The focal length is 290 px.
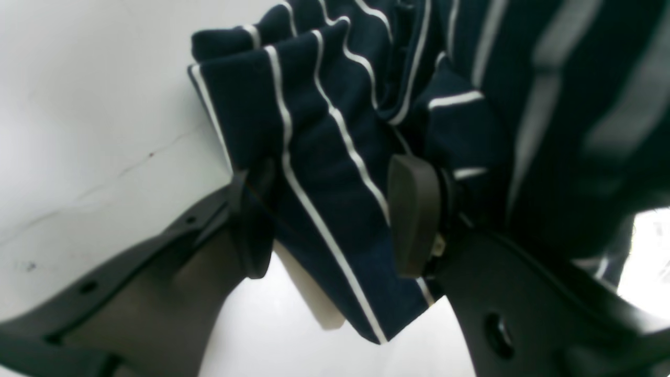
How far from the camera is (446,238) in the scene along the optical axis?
0.087 metres

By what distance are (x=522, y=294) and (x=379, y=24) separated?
0.427ft

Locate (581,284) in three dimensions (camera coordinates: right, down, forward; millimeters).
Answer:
(48, 18, 56)

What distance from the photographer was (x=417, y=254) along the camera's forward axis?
0.087 metres

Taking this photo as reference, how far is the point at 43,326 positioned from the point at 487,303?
9.2cm

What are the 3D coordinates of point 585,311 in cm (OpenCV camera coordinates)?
(4.4, 2.2, 5.0)

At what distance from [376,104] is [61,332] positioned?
117mm

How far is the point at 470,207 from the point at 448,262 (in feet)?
0.061

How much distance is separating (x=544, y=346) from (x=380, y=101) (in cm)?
10.0

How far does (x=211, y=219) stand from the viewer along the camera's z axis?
81 millimetres

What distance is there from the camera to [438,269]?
9.3 cm

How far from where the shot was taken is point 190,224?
3.05 inches

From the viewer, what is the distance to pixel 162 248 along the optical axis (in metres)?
0.065

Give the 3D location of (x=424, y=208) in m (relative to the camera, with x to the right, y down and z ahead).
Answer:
(0.024, 0.005, 0.082)

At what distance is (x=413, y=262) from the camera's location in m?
0.089

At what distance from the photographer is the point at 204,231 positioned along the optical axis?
0.077 metres

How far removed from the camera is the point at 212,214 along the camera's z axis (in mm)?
82
